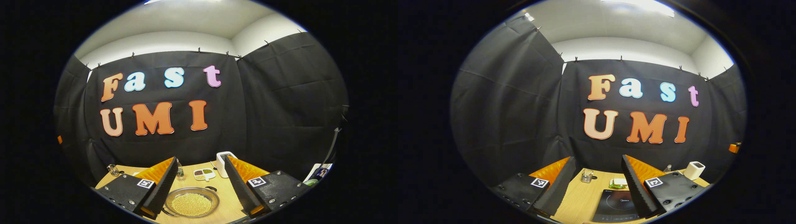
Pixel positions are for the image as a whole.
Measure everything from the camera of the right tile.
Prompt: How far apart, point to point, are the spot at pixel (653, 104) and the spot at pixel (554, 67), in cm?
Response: About 106.3cm apart.

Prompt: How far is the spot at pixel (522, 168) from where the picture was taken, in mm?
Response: Around 456mm.

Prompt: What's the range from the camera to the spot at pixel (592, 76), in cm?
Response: Approximately 99.5cm.

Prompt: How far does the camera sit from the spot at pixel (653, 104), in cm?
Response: Depth: 83.5cm.

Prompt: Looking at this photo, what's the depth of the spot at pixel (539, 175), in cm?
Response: Approximately 7.7cm.

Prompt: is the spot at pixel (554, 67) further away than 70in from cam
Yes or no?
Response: no

